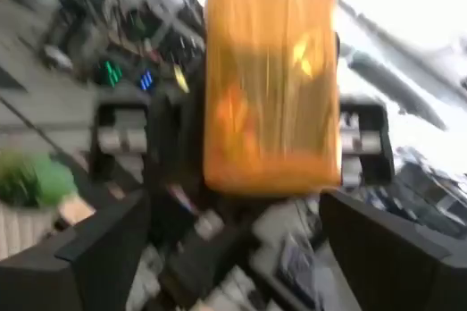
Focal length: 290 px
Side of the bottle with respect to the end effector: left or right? Right.
